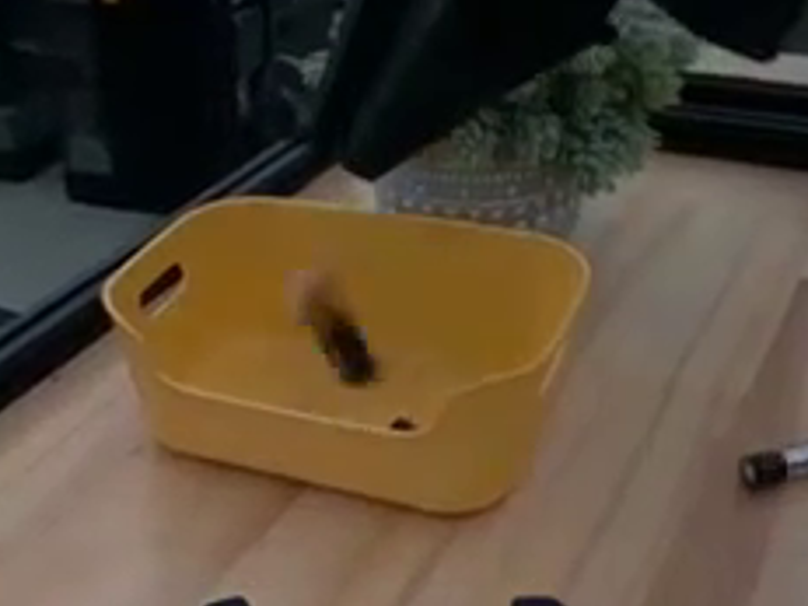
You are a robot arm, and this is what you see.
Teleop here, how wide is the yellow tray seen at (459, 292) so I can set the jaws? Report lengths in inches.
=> The yellow tray seen at (459, 292): about 6.2 inches.
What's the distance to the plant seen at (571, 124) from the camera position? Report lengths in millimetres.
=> Depth: 437 millimetres.
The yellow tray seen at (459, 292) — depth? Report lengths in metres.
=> Its depth is about 0.421 metres.
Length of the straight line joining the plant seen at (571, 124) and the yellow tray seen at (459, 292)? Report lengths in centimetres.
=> Just about 8.4 centimetres.
